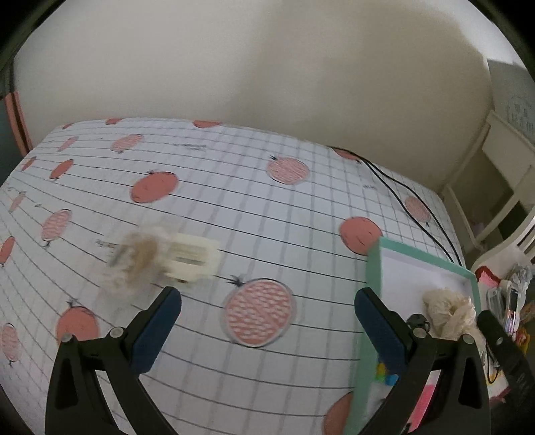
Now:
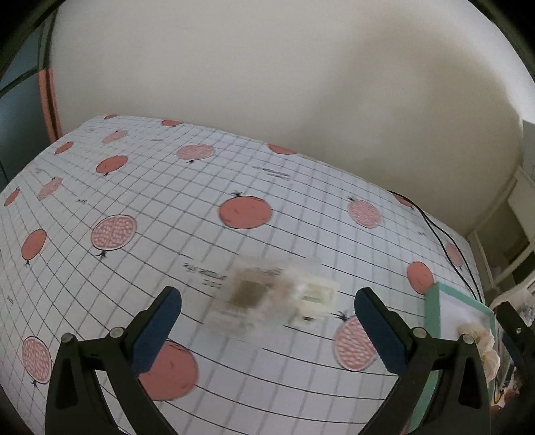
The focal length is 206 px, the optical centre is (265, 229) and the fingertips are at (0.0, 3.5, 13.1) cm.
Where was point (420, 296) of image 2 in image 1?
[360, 257]
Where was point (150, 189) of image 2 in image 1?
[85, 183]
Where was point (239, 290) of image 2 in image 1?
[115, 253]
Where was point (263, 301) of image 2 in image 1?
[125, 261]
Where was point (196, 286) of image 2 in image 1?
[103, 258]
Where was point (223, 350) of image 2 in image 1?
[117, 314]
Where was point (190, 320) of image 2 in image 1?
[94, 286]
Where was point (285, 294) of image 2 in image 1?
[148, 254]
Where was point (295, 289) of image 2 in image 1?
[159, 249]
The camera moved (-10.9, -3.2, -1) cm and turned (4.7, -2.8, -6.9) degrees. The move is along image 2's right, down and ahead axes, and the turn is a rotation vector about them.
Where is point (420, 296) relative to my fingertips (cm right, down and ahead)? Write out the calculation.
Same point in image 1: (360, 257)
Lens distortion: too large to triangulate
Depth ~ 22.7 cm
Right of the camera ~ 22.8 cm
Down from the camera ~ 9.8 cm
Offset = (right, down, depth) - fingertips = (22.8, 9.8, 22.7) - (0.0, 3.5, 13.1) = (22.8, 6.3, 9.6) cm
Between the fingers? no
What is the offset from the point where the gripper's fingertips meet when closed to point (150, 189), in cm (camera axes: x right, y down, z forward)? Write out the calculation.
Same point in image 1: (85, 183)
Lens distortion: too large to triangulate
Depth ~ 27.4 cm
Right of the camera ~ -17.3 cm
Down from the camera ~ -6.1 cm
Offset = (right, down, depth) - fingertips = (-17.3, -6.1, 27.4) - (0.0, 3.5, 13.1) = (-17.3, -9.6, 14.3) cm
Between the fingers? no
